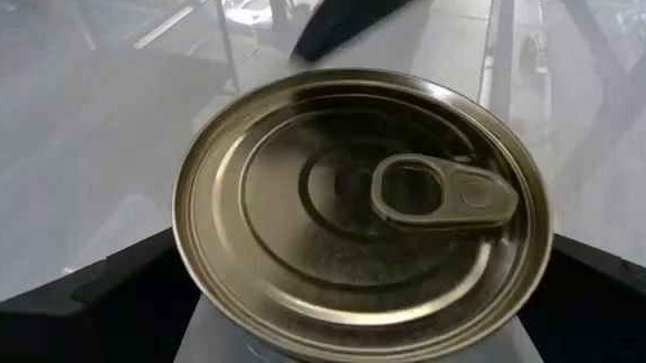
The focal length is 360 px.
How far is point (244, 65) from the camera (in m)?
0.20
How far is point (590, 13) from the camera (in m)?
0.23
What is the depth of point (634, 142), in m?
0.15
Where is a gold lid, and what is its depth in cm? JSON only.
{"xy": [360, 209], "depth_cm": 8.6}
